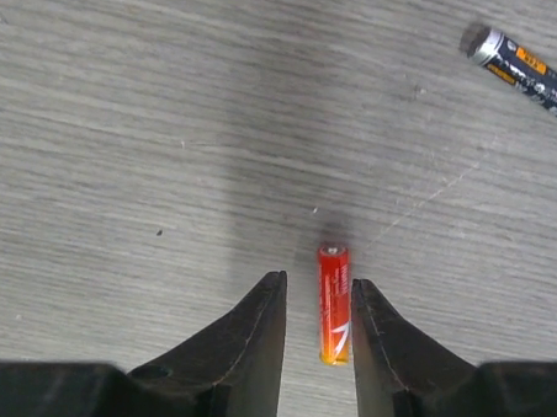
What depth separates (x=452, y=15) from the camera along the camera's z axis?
0.131 meters

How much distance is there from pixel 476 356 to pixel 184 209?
118 mm

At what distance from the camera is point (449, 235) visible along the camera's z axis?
155 millimetres

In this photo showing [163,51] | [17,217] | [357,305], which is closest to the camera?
[357,305]

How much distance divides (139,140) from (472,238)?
0.110 m

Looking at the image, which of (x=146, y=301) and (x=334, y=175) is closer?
(x=334, y=175)

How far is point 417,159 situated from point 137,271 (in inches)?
3.90

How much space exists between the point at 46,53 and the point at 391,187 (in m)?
0.107

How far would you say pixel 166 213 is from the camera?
0.158 m

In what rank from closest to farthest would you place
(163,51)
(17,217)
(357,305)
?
(357,305)
(163,51)
(17,217)

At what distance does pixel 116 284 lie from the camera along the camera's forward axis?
168 mm

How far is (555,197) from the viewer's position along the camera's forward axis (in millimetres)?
148

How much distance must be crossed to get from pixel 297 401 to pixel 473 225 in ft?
0.310

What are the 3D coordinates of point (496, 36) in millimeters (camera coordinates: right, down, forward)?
(58, -46, 125)

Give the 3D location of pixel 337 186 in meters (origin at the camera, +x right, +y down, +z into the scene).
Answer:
(0.019, -0.007, 0.151)

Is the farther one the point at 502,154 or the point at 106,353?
the point at 106,353

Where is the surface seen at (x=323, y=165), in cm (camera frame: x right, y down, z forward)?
(1.4, -1.3, 14.9)

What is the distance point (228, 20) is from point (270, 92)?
2.2 cm

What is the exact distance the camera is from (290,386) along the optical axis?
181mm

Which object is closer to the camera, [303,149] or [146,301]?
[303,149]

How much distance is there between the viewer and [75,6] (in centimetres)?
13.7

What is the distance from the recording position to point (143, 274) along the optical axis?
0.167 metres

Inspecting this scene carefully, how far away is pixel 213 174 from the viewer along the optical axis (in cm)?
15.2
